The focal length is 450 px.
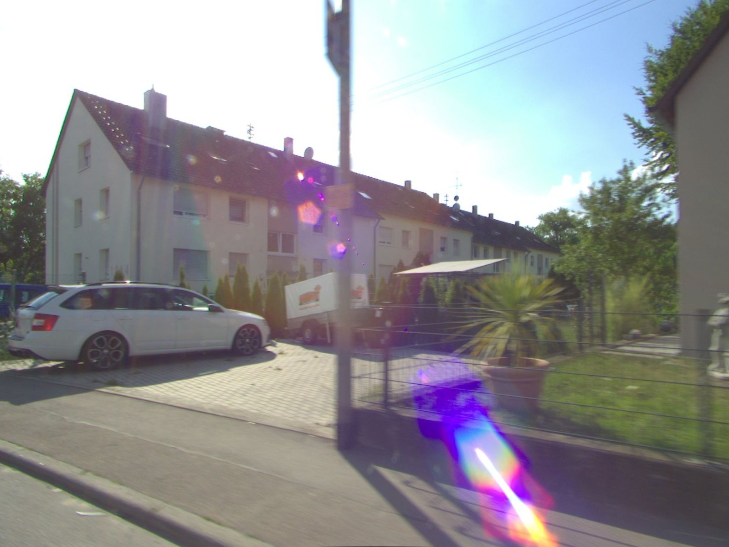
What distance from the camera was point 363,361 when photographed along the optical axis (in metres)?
9.07

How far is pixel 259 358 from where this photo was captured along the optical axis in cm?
948

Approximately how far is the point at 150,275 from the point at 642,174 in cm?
1879

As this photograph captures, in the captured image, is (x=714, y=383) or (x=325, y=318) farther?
(x=325, y=318)

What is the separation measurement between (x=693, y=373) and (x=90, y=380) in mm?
8775

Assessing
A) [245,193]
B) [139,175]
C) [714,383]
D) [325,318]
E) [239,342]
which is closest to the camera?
[714,383]

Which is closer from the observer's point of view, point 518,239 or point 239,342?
point 239,342

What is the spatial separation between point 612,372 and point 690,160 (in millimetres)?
3549

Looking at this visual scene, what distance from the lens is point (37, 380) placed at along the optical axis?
22.8 feet

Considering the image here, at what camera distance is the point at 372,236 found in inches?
1192

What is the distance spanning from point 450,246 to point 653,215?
27827mm

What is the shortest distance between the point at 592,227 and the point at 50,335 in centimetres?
1345

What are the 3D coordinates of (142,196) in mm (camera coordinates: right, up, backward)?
(-9371, 3136, -19185)

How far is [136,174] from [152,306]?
516 inches

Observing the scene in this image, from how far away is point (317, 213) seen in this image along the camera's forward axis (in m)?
26.9

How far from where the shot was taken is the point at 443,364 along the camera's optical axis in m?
8.50

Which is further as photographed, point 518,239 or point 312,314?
point 518,239

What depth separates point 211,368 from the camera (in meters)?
8.13

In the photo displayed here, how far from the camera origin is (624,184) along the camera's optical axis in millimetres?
13118

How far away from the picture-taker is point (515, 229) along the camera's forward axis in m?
63.7

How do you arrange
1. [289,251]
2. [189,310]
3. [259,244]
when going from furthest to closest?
[289,251] > [259,244] > [189,310]

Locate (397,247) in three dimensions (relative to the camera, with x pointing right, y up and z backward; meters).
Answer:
(2.51, 1.87, -33.92)

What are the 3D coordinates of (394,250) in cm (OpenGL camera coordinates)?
(229, 164, -3367)
